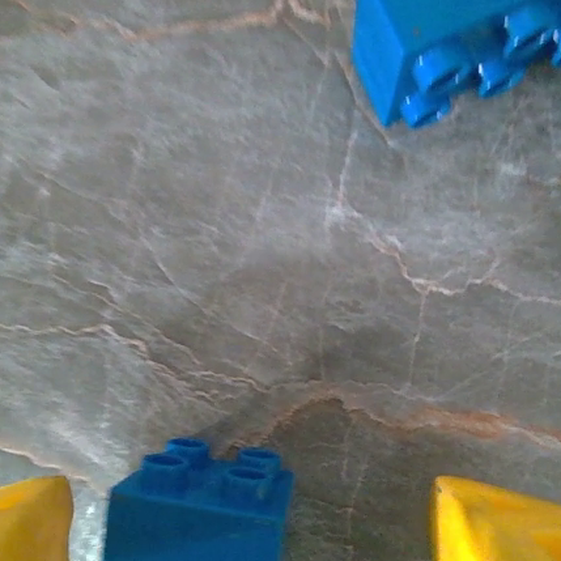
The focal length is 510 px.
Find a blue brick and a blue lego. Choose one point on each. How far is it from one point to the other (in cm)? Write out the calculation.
Blue brick: pixel (421, 51), depth ≈ 8.7 cm
Blue lego: pixel (195, 522), depth ≈ 8.8 cm
Offset in the image plane ≈ 9.0 cm
Depth offset = 8.8 − 8.7 = 0.1 cm
Distance = √(offset in the image plane² + depth offset²) = √(9.0² + 0.1²) = 9.0 cm
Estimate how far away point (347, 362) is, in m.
0.116
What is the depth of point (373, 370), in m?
0.115
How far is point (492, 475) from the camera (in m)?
0.110
